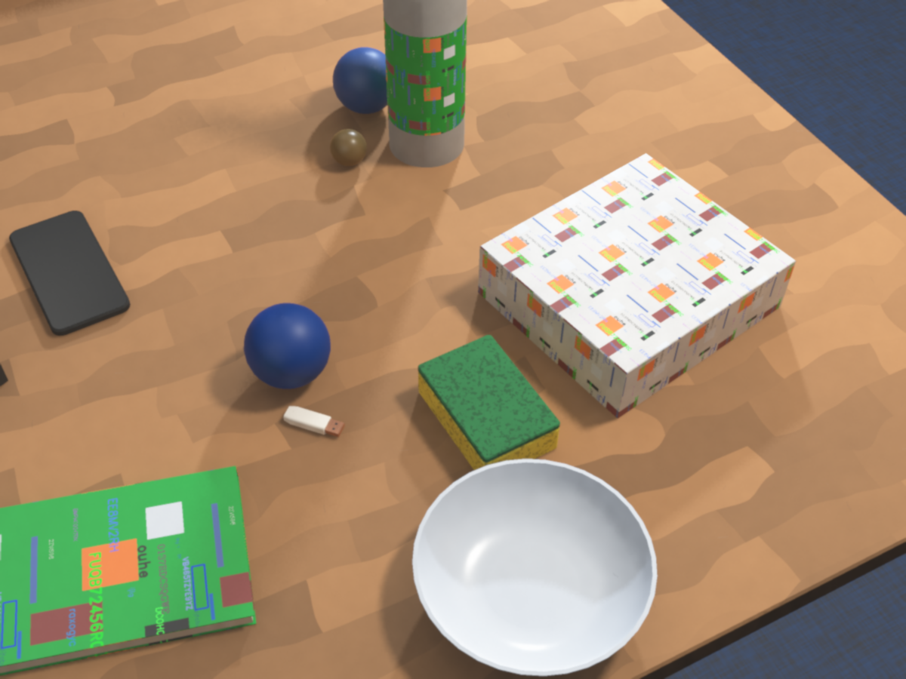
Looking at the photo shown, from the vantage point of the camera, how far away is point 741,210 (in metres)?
1.06

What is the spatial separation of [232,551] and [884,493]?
495mm

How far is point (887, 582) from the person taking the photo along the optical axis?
175.6 centimetres

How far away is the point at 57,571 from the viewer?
0.79m

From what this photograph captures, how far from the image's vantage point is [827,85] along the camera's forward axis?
260.6 cm

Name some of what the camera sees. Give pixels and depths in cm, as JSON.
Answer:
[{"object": "ball", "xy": [348, 147], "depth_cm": 107.6}, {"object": "sponge", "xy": [487, 404], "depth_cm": 86.6}]

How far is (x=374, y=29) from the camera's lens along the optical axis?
1.26 m

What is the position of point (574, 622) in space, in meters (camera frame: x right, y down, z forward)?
(0.085, 0.198, 0.778)

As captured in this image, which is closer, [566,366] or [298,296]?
[566,366]

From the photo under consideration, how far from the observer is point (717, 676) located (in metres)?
1.65

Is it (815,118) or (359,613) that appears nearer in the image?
(359,613)

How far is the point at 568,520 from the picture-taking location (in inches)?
32.48

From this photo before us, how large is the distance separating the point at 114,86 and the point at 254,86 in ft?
0.49

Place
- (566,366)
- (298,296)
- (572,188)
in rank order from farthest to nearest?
(572,188) > (298,296) > (566,366)

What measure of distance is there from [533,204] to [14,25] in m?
0.64

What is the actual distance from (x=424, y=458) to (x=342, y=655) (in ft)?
0.57

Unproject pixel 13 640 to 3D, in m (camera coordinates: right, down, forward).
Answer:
(-0.299, 0.205, 0.757)

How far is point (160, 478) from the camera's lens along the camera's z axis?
2.819 feet
